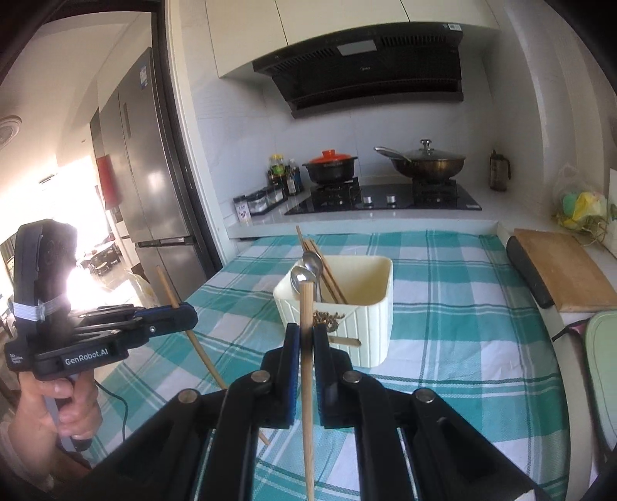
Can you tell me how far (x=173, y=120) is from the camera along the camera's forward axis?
705 mm

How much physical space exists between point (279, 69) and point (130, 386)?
4.146 feet

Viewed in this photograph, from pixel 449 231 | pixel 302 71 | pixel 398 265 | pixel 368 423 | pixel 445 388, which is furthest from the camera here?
pixel 302 71

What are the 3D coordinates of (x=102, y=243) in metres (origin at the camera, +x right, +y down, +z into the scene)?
(-4.341, -0.494, 3.688)

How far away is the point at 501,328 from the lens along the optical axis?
29.6 cm

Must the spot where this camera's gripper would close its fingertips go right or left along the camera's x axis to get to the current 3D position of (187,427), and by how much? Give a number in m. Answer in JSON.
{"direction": "left", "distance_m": 0.035}

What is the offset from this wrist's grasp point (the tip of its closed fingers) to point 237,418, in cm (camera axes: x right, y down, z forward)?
(-2.1, 0.9, -7.1)

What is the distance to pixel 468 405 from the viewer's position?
0.714 feet

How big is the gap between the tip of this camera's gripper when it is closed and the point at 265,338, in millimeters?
330

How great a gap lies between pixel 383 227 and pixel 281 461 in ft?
2.201

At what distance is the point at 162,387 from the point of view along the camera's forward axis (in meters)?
0.348

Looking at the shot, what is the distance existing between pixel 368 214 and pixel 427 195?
10.94 inches

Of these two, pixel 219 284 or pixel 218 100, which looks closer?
pixel 219 284

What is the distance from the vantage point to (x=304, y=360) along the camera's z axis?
116mm

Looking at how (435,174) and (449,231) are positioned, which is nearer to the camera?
(449,231)

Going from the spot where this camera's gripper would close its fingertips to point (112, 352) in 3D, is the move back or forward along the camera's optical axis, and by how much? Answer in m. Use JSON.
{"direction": "back", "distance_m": 0.026}

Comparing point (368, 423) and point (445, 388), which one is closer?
point (368, 423)

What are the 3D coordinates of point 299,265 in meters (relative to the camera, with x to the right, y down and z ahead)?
(-0.010, -0.002, 0.399)

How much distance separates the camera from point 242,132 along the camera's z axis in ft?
3.351

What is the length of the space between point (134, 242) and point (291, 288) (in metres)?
1.606

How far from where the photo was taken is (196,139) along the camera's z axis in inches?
30.36

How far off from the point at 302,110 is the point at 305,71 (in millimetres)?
231

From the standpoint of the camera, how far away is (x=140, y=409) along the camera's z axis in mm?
299

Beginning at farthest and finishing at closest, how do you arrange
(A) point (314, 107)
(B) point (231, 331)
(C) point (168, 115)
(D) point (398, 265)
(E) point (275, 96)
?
1. (E) point (275, 96)
2. (A) point (314, 107)
3. (C) point (168, 115)
4. (D) point (398, 265)
5. (B) point (231, 331)

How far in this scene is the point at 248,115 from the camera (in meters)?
1.039

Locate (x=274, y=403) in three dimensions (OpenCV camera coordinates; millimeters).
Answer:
(-10, 46, 70)

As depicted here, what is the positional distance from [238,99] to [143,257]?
1228mm
